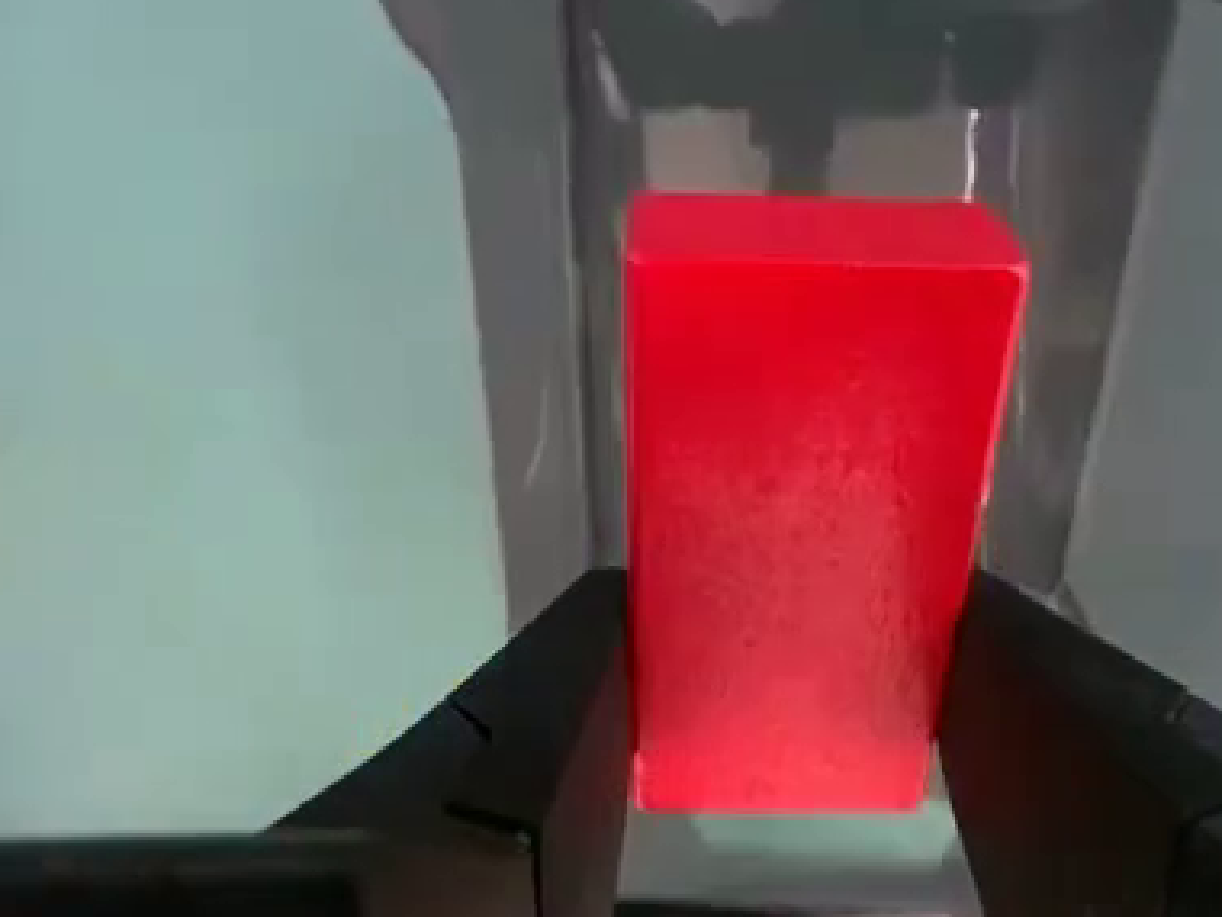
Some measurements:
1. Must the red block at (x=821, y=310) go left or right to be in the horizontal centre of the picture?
left
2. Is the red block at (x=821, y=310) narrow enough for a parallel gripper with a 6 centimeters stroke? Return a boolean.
true
